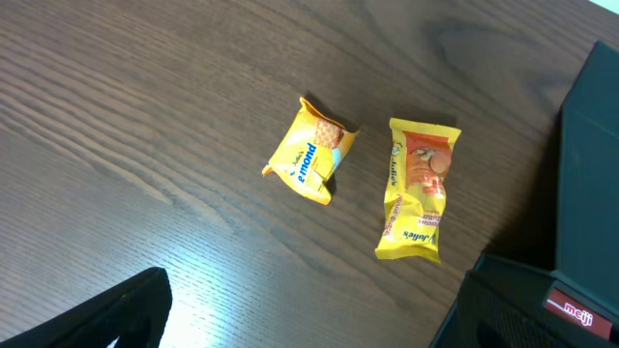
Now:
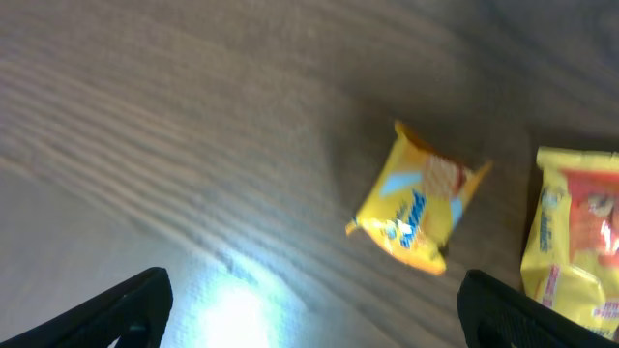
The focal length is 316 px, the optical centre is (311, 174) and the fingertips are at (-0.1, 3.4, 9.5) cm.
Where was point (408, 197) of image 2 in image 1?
[304, 146]
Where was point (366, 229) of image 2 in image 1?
[275, 170]
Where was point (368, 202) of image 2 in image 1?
[277, 151]
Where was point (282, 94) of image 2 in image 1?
[220, 72]
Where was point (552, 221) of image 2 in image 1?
[396, 164]
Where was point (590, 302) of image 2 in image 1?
[416, 215]
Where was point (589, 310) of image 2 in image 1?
[415, 221]
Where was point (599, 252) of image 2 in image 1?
[423, 185]
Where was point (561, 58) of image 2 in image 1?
[415, 60]
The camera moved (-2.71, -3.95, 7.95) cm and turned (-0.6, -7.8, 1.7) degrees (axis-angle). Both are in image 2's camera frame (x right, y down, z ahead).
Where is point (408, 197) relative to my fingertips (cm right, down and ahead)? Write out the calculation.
Same point in image 1: (304, 146)
Lens distortion: small
Corrected for the turn = (304, 146) rotated by (0.6, 7.8, -1.7) degrees = (346, 142)
Shift in x = 346 - 408 = -62 px
Pixels from centre = 346 - 311 = 35 px
Depth = (focal length * move right - pixels from centre * move ahead) / shift = (316 * (-2.71) - 35 * 7.95) / (-62) = (-856.36 - 278.25) / (-62) = -1134.61 / (-62) = 18.3 cm
Right of the camera = (x - centre x) * depth / focal length = (408 - 311) * 18.3 / 316 = 5.6 cm
Down from the camera = (y - centre y) * depth / focal length = (197 - 174) * 18.3 / 316 = 1.3 cm
Offset = (right, down, depth) - fingertips = (5.6, 1.3, 18.3) - (-0.1, 3.4, 9.5) = (5.7, -2.1, 8.8) cm
Between the fingers? no
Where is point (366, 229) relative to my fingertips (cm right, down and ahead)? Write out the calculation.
Same point in image 1: (275, 170)
Lens distortion: small
Corrected for the turn = (275, 170) rotated by (0.6, 7.8, -1.7) degrees = (318, 167)
Shift in y = 167 - 229 = -62 px
Pixels from centre = 167 - 174 = -7 px
Depth = (focal length * move down - pixels from centre * move ahead) / shift = (316 * (-3.95) - (-7) * 7.95) / (-62) = (-1248.2 - (-55.65)) / (-62) = -1192.55 / (-62) = 19.2 cm
Right of the camera = (x - centre x) * depth / focal length = (366 - 311) * 19.2 / 316 = 3.3 cm
Down from the camera = (y - centre y) * depth / focal length = (229 - 174) * 19.2 / 316 = 3.3 cm
Offset = (right, down, depth) - fingertips = (3.3, 3.3, 19.2) - (-0.1, 3.4, 9.5) = (3.4, -0.1, 9.7) cm
Between the fingers? no
